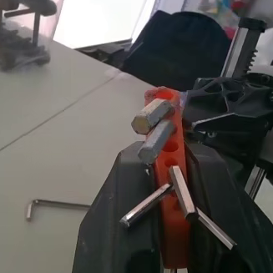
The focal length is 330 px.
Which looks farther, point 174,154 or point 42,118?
point 42,118

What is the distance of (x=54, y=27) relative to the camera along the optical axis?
602 mm

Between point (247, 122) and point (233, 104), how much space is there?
0.010 metres

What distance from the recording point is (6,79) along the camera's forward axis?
521mm

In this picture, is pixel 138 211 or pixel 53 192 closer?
pixel 138 211

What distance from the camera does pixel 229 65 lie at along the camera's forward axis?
17.7cm

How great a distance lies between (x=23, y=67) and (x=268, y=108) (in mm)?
515

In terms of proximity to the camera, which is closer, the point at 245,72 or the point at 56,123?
the point at 245,72

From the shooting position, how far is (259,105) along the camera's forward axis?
154 mm

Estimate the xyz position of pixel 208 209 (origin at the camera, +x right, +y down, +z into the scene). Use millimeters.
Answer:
(14, 14, 65)

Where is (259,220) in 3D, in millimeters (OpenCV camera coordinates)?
(24, 17, 65)

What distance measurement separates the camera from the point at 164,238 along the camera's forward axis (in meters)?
0.069

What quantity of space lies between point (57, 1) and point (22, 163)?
34.3cm

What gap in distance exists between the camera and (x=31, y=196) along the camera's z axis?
0.332 m

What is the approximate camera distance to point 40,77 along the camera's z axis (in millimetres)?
572

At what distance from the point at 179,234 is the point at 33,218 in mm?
271

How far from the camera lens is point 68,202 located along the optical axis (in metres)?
0.339

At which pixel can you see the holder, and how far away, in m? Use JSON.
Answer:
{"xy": [172, 198], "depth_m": 0.070}
